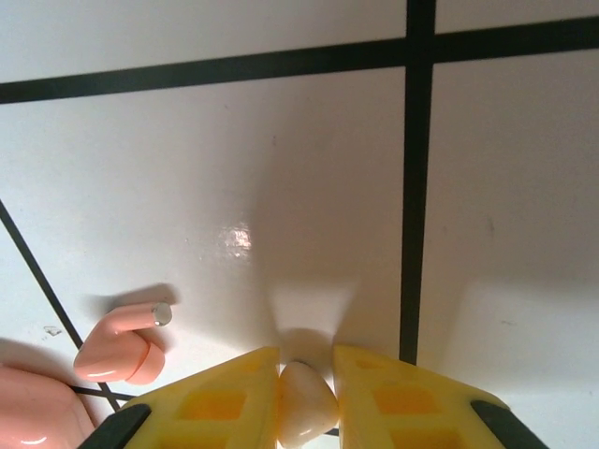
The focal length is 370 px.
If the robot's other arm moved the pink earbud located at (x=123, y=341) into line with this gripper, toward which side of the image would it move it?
Right.
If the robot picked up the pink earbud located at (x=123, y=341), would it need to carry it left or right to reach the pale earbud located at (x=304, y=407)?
Right.
